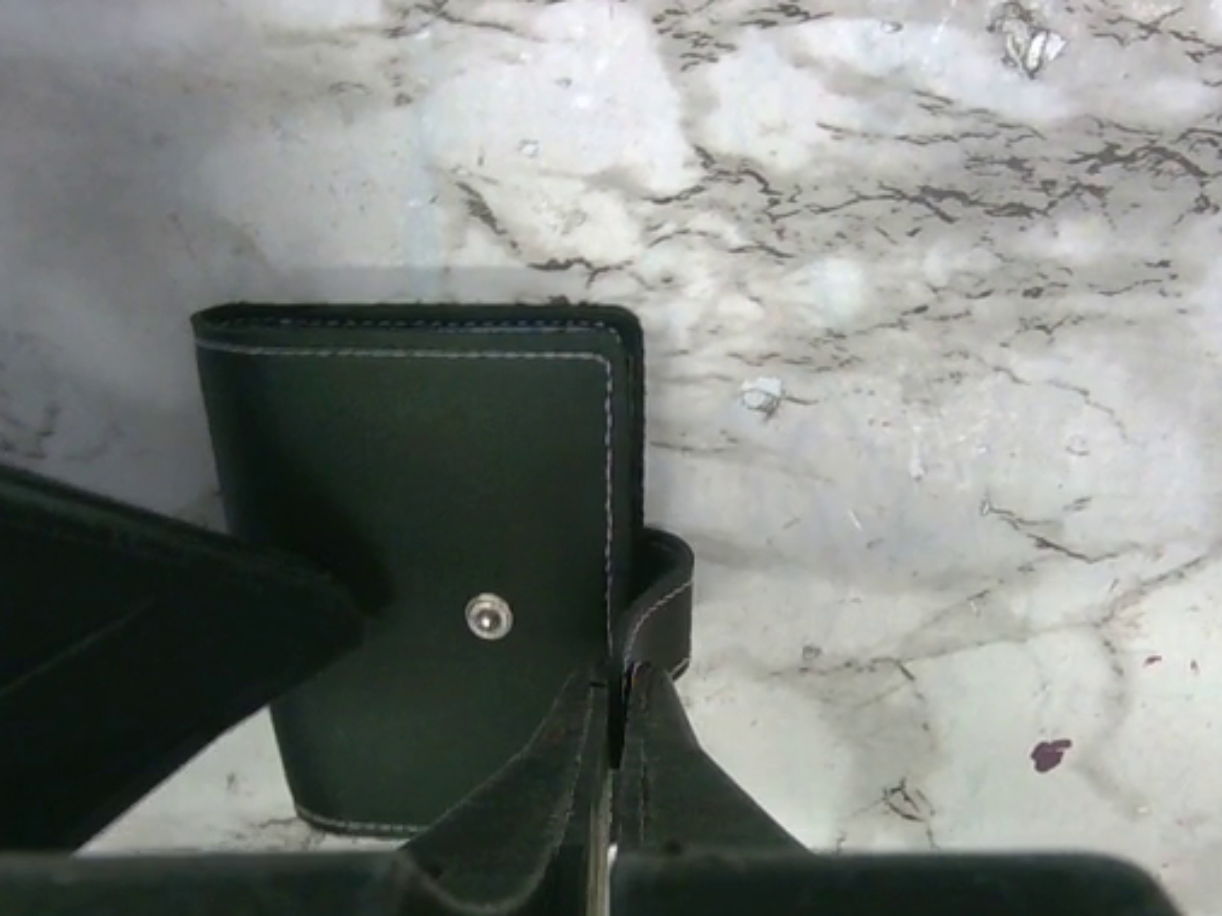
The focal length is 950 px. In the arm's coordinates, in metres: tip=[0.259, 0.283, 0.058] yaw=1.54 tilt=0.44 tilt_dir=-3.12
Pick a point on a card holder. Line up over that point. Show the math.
Card holder: pixel (444, 454)
Spot straight below the gripper: (639, 623)
Offset right in the picture ≈ -0.032 m
Offset up in the picture ≈ 0.032 m
Picture right, in the arm's axes = (cos(yaw), sin(yaw)) = (cos(1.54), sin(1.54)) = (0.031, 1.000)
Picture up, in the arm's axes = (-sin(yaw), cos(yaw)) = (-1.000, 0.031)
Move = offset right · picture right + offset up · picture up = -0.032 · (0.031, 1.000) + 0.032 · (-1.000, 0.031) = (-0.033, -0.031) m
Goal = tip + move = (0.259, 0.283) + (-0.033, -0.031) = (0.226, 0.252) m
Distance to move = √((-0.033)² + (-0.031)²) = 0.045 m
Lined up to begin with (within 0.02 m)? 0.045 ≥ 0.02, so no
